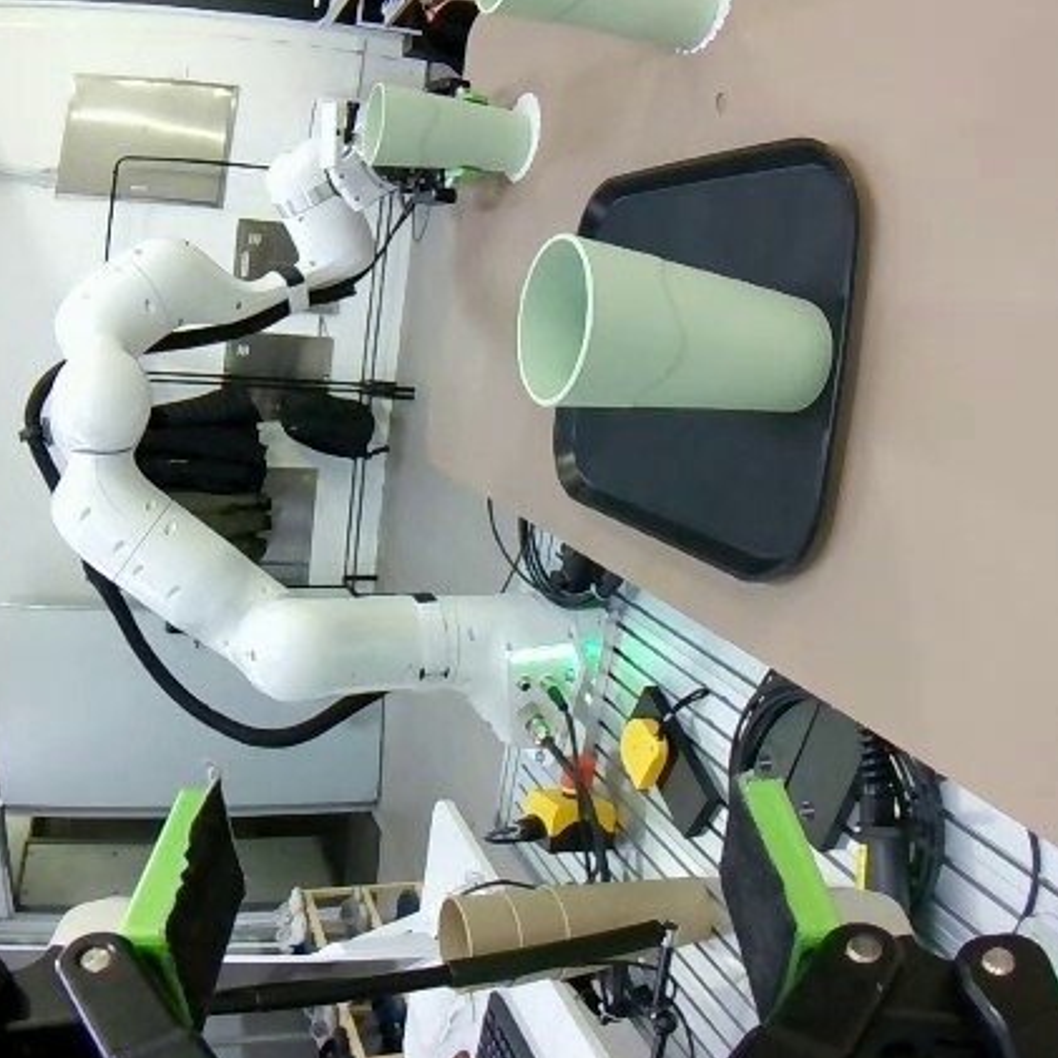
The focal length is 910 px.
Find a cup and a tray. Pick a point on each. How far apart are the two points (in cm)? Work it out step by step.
Cup: at (621, 330), depth ≈ 41.5 cm
Tray: at (722, 483), depth ≈ 57.4 cm
Gap in the image plane ≈ 11.2 cm
Depth gap = 57.4 − 41.5 = 15.9 cm
Total distance = √(gap in the image plane² + depth gap²) = √(11.2² + 15.9²) = 19.4 cm
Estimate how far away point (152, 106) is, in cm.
387.0
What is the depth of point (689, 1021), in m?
0.79
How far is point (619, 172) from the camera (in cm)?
69.8
